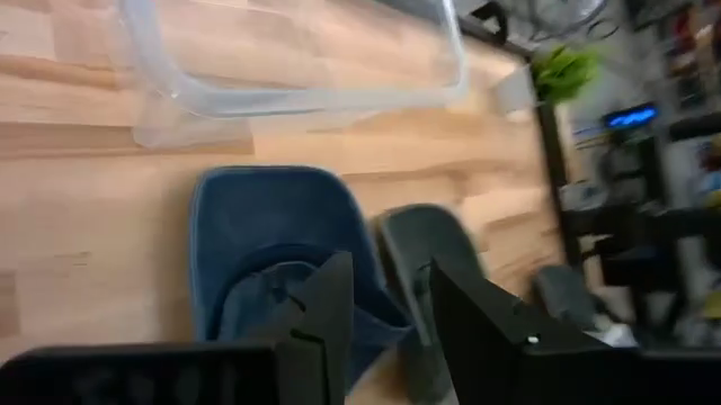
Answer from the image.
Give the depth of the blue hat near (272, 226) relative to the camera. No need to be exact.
30 cm

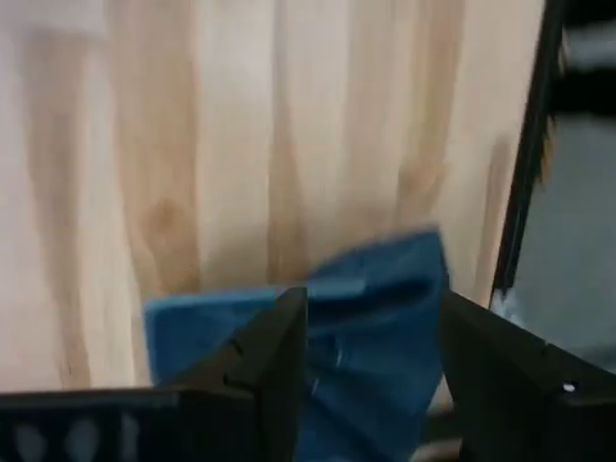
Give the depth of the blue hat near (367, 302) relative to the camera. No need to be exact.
24 cm

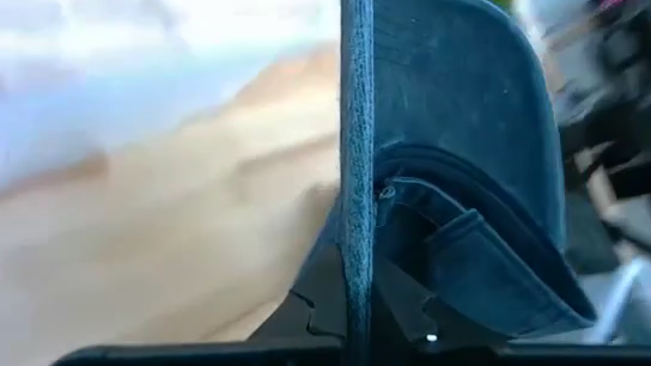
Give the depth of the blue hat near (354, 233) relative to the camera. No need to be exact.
9 cm

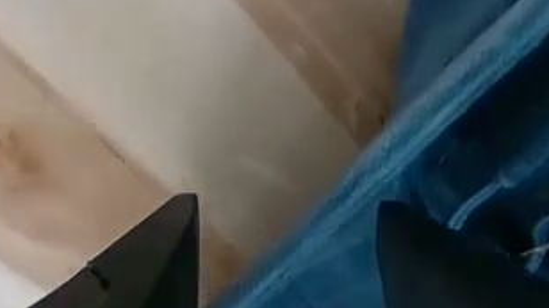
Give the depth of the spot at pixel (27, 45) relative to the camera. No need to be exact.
12 cm

